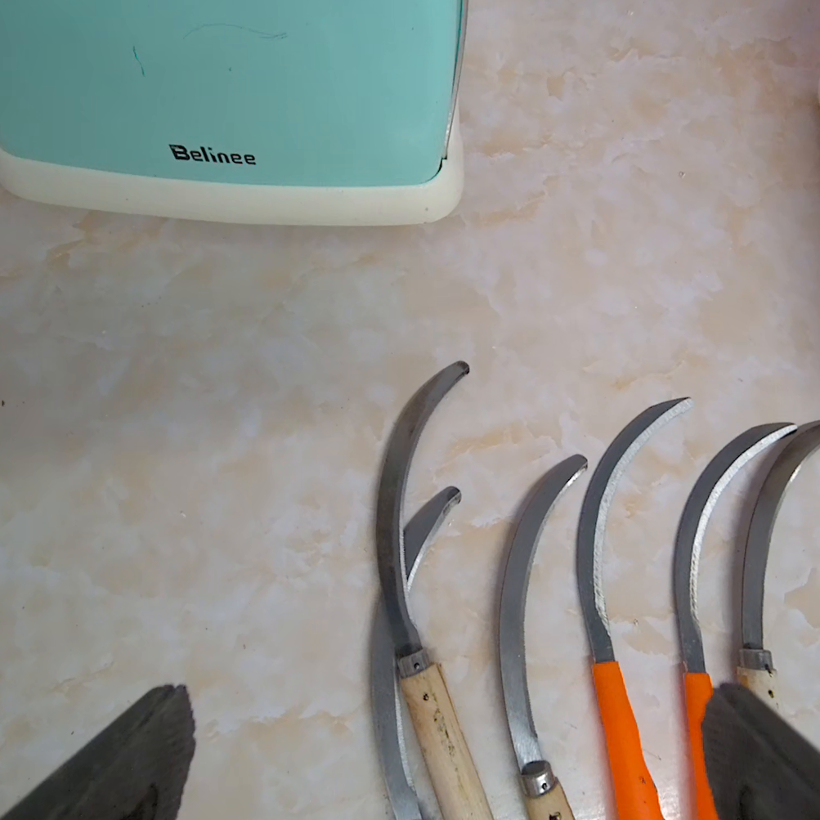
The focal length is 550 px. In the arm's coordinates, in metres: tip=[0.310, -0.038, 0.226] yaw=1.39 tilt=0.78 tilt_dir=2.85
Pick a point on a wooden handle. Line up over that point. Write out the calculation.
Wooden handle: at (459, 792)
Where the gripper would land: (399, 633)
Gap right in the image ≈ 0.029 m
Gap up in the image ≈ -0.067 m
Image right, in the arm's axes = (cos(yaw), sin(yaw)) = (cos(1.39), sin(1.39)) = (0.180, 0.984)
Image up, in the arm's axes = (-sin(yaw), cos(yaw)) = (-0.984, 0.180)
Move = gap right × image right + gap up × image up = 0.029 × (0.180, 0.984) + (-0.067) × (-0.984, 0.180) = (0.071, 0.016) m
New position = tip + move = (0.310, -0.038) + (0.071, 0.016) = (0.381, -0.022) m
Distance to move = √(0.071² + 0.016²) = 0.073 m
Lined up before the move (within 0.02 m)? 0.073 ≥ 0.02, so no
